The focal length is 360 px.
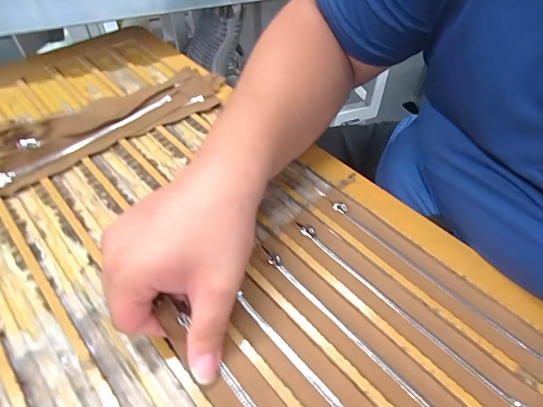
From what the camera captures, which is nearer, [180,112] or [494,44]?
[494,44]

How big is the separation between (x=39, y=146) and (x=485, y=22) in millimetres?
382

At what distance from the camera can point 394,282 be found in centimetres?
27.6

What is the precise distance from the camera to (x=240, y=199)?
0.761ft

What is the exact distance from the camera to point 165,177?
0.352 meters

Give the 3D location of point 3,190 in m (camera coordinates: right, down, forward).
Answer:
(-0.246, -0.011, 0.336)

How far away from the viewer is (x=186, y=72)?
447 mm

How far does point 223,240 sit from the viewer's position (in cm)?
22.0

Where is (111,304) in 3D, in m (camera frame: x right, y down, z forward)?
(-0.094, 0.060, 0.212)

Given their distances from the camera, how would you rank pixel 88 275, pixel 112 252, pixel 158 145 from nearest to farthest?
1. pixel 112 252
2. pixel 88 275
3. pixel 158 145

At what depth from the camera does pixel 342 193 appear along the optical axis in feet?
1.112

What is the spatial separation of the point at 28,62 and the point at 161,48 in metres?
0.167

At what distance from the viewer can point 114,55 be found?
0.499m

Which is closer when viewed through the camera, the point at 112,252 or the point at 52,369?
the point at 112,252

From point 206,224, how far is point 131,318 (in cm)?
7.2

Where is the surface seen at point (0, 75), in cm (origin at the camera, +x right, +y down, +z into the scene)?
(-33.4, -15.7, 45.2)

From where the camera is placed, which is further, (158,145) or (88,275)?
(158,145)

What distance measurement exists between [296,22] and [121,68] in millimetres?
262

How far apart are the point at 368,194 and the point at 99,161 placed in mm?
270

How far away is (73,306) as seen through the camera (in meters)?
0.267

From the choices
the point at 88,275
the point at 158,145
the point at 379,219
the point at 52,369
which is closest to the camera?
the point at 52,369

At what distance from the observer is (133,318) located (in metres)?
0.216

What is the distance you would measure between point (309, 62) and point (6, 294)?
0.309 metres
